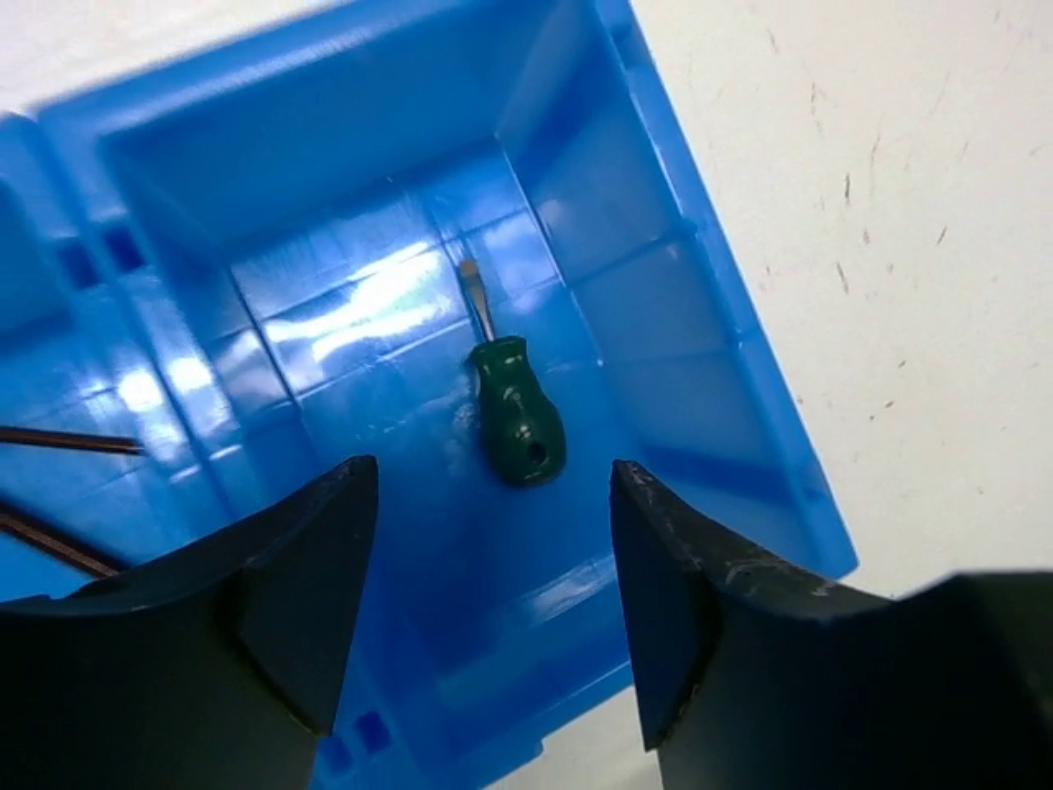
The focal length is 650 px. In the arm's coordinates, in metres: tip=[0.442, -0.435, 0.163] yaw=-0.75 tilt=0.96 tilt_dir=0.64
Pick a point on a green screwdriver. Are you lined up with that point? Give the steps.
Green screwdriver: pixel (524, 440)
Where the gripper would land, going straight down: (428, 455)
Gap right in the image ≈ 0.033 m
Gap up in the image ≈ 0.007 m
Image right, in the arm's axes = (cos(yaw), sin(yaw)) = (cos(-0.75), sin(-0.75)) = (0.732, -0.682)
Image up, in the arm's axes = (-sin(yaw), cos(yaw)) = (0.682, 0.732)
Move = gap right · image right + gap up · image up = 0.033 · (0.732, -0.682) + 0.007 · (0.682, 0.732) = (0.029, -0.017) m
Goal = tip + move = (0.442, -0.435) + (0.029, -0.017) = (0.471, -0.452) m
Length of the move = √(0.029² + (-0.017)²) = 0.034 m
Lined up (within 0.02 m)? 0.034 ≥ 0.02, so no
